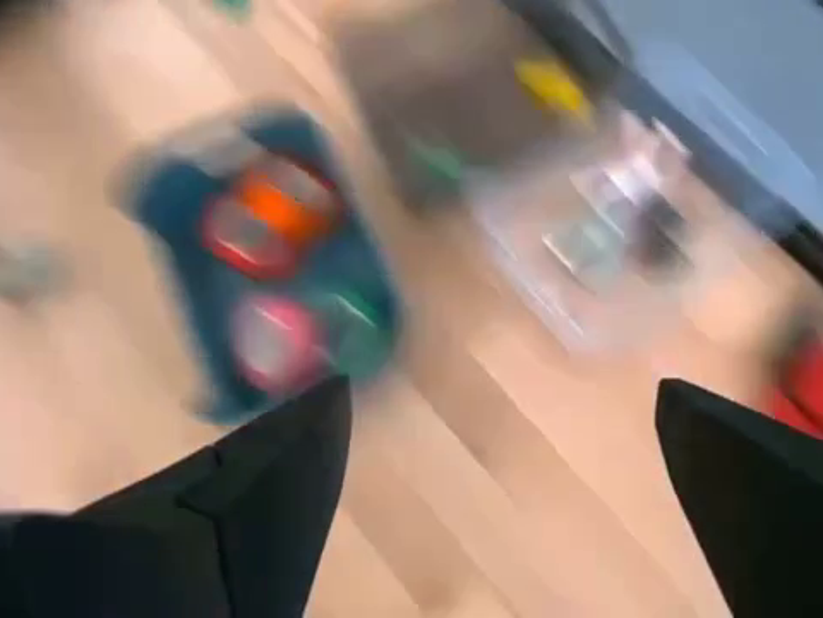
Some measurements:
[request] Are the gripper fingertips closer than 0.2 meters to the blue bin near 175,189? Yes or no?
[reply] No
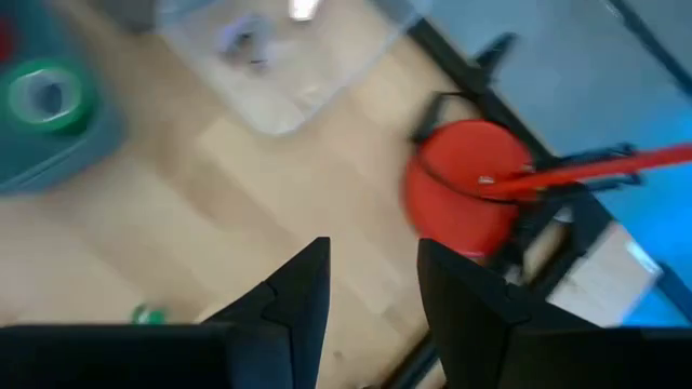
[request] Are the gripper fingertips closer than 0.2 meters to the green roll near 49,93? Yes or no?
[reply] No
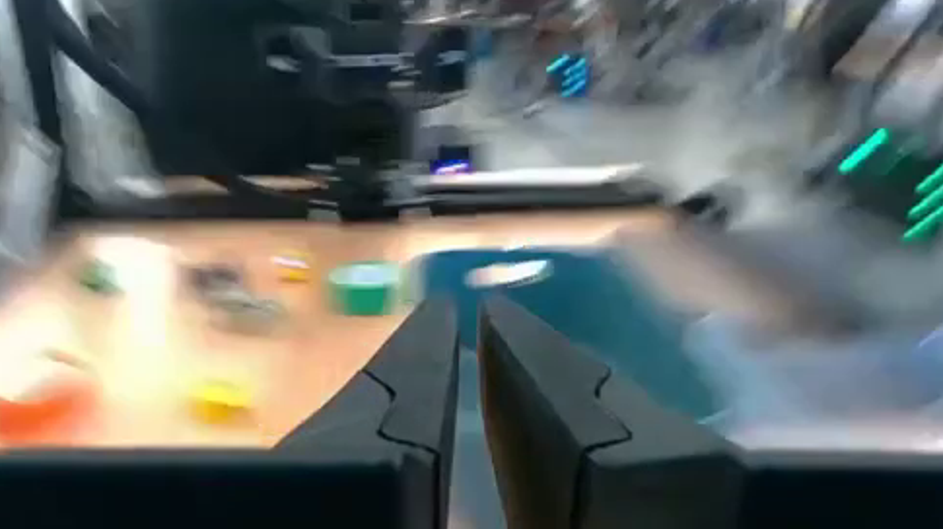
[request] Are the gripper fingertips closer than 0.8 meters to the green tape roll near 364,282? Yes or no?
[reply] Yes
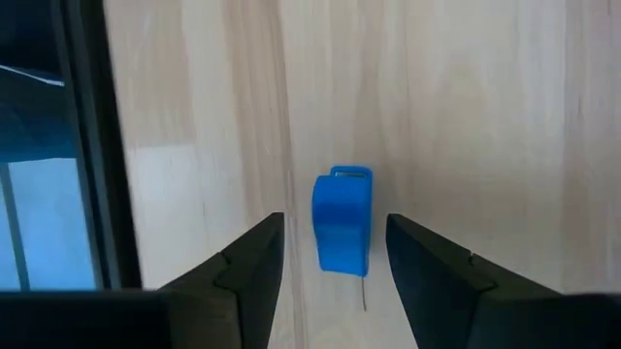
[request] Are the gripper fingertips closer than 0.029 meters to the blue stapler near 343,187? Yes or no?
[reply] Yes
